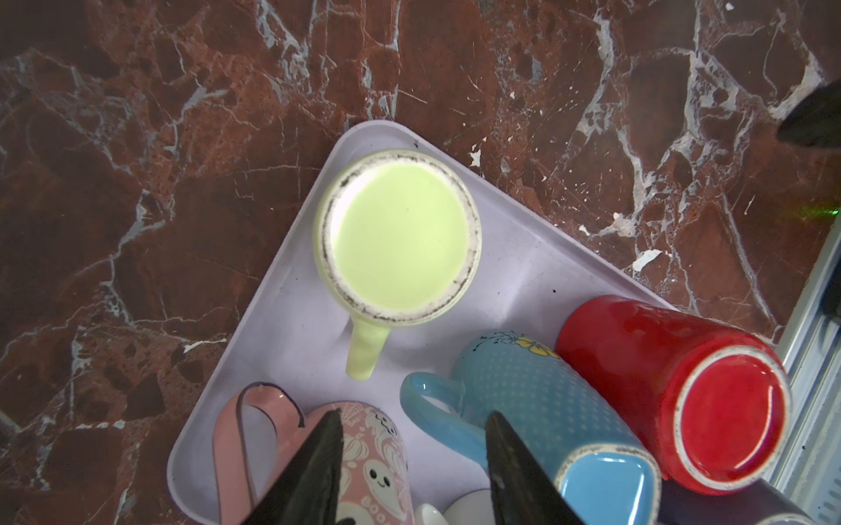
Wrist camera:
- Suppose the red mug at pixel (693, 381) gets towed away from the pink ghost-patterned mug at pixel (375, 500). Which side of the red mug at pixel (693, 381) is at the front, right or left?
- right
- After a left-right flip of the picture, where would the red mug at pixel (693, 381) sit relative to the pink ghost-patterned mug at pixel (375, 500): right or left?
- left
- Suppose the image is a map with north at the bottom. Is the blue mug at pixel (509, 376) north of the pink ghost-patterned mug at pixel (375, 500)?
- no
